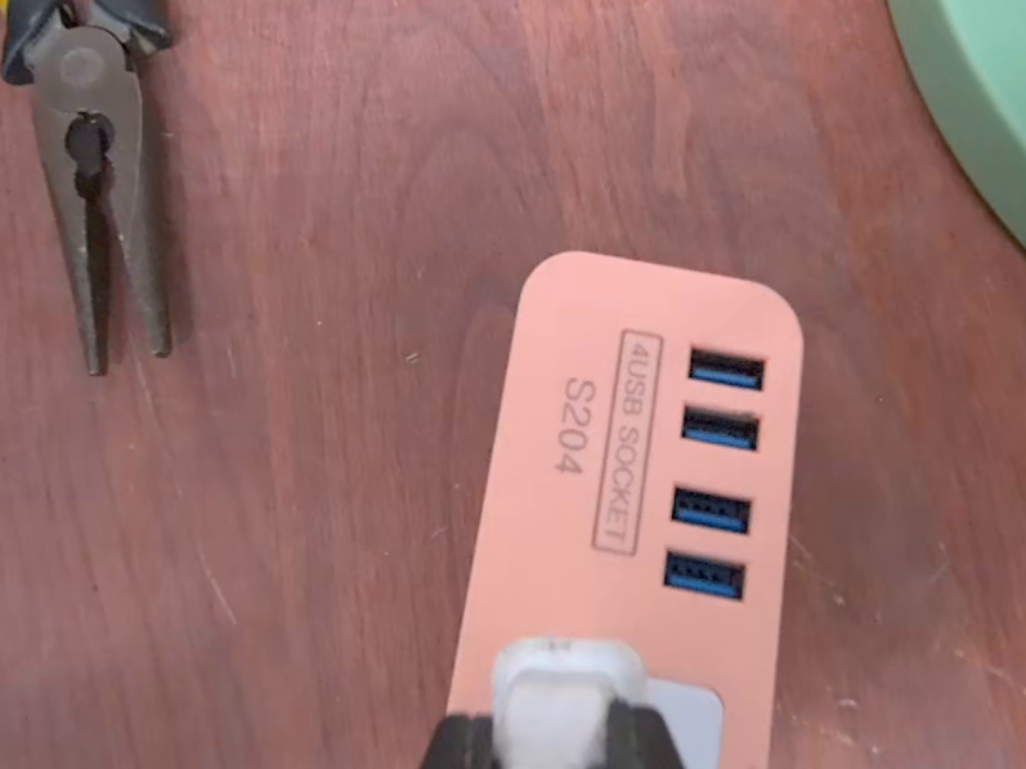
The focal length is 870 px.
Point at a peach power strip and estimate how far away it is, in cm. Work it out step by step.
Position in the image: (652, 387)
Opposite edges: (474, 556), (782, 588)
Size in the image = √((782 − 474)² + (588 − 556)²) = 310 px
Real size ≈ 5.2 cm
Distance = focal length × real size ÷ size in the image = 870 × 5.2 ÷ 310 = 14.6 cm
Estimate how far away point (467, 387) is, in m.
0.184
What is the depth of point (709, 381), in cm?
15.6
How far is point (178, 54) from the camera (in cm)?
20.7
